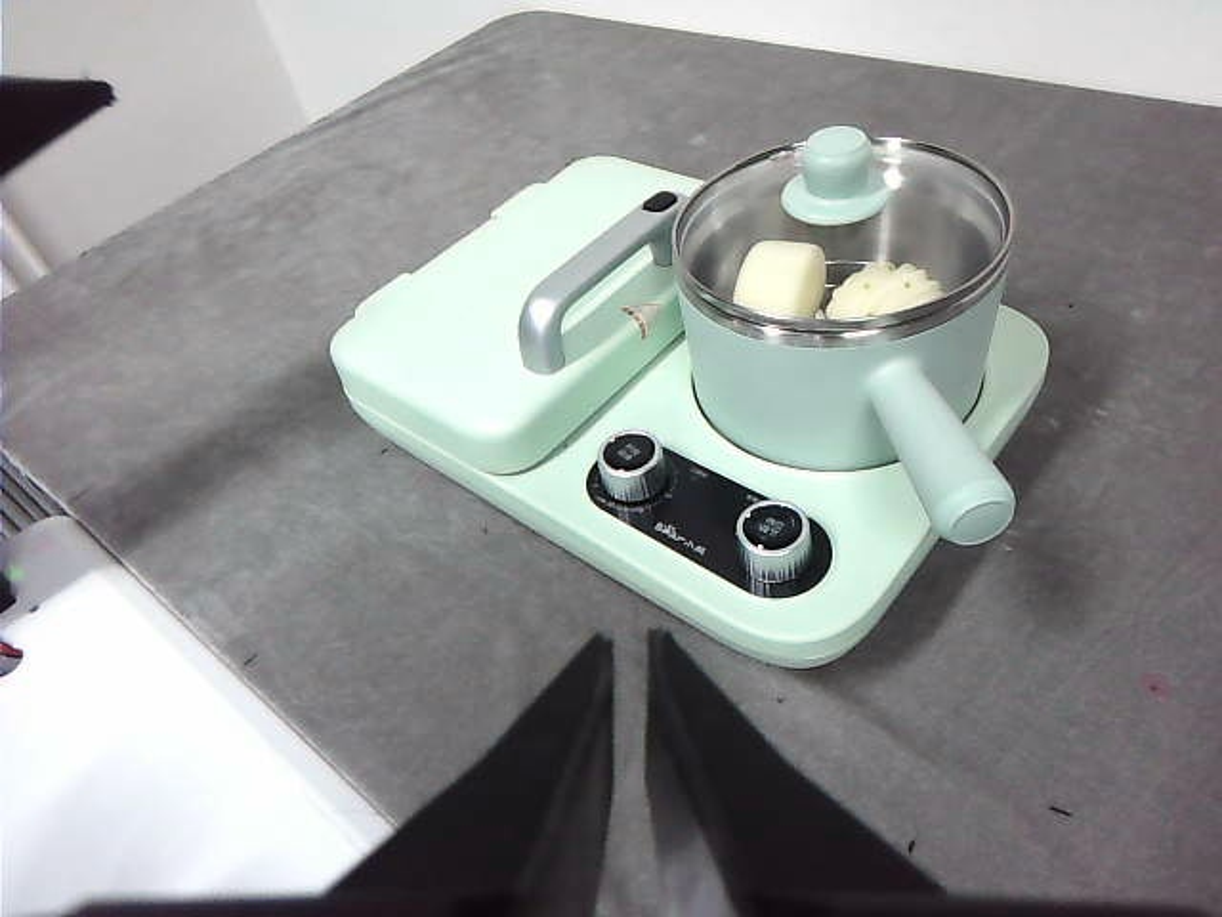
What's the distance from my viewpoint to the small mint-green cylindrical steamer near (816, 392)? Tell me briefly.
I'd say 15.2 inches.
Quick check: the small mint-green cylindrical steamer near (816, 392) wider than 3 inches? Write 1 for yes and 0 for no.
1
